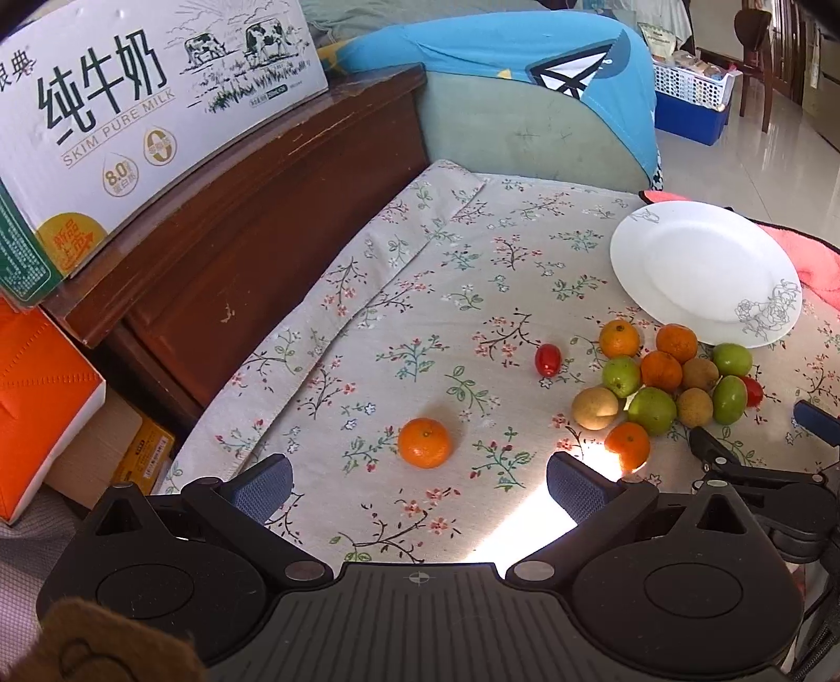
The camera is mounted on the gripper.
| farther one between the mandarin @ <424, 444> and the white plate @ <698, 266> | The white plate |
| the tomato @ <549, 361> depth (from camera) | 267 mm |
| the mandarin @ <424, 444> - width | 34 mm |
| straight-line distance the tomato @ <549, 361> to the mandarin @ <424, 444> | 107 mm |
